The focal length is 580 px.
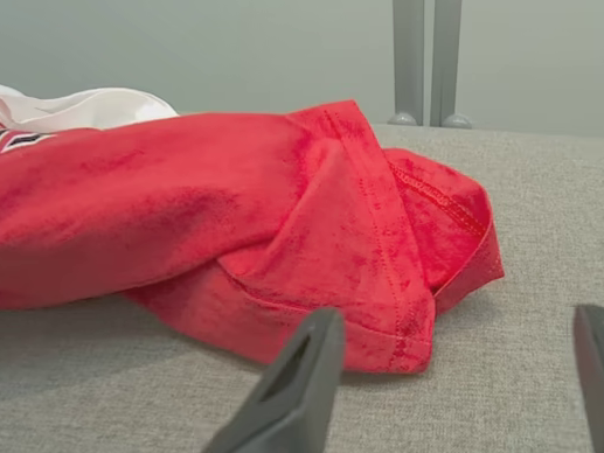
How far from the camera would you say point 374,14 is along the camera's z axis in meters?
0.686

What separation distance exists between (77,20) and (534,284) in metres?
0.707

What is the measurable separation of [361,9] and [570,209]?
18.11 inches

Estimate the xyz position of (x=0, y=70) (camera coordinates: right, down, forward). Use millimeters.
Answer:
(-378, -198, 854)

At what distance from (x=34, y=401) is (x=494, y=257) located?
179mm

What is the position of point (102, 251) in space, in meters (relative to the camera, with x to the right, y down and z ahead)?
(-0.064, 0.009, 0.210)

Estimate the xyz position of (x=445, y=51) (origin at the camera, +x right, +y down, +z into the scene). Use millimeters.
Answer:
(173, -211, 693)

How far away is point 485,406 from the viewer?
19.9 centimetres

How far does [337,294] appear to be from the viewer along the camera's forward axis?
204mm

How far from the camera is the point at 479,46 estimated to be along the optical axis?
2.220ft

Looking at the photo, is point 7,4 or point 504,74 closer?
point 504,74

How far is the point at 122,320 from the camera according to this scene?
0.256m

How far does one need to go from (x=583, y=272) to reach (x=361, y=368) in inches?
4.96

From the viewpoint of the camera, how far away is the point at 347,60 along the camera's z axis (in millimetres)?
725

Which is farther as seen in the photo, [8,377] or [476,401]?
[8,377]

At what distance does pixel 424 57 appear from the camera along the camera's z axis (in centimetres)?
70.6

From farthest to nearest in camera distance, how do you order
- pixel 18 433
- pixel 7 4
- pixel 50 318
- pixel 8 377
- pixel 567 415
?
pixel 7 4 → pixel 50 318 → pixel 8 377 → pixel 18 433 → pixel 567 415

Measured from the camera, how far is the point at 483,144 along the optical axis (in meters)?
0.391

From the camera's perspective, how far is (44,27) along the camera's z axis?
0.805 m

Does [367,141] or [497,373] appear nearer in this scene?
[497,373]

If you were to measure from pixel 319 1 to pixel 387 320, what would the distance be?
571 mm

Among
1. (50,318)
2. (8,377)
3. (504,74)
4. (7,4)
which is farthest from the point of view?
(7,4)

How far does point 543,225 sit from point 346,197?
0.399 feet
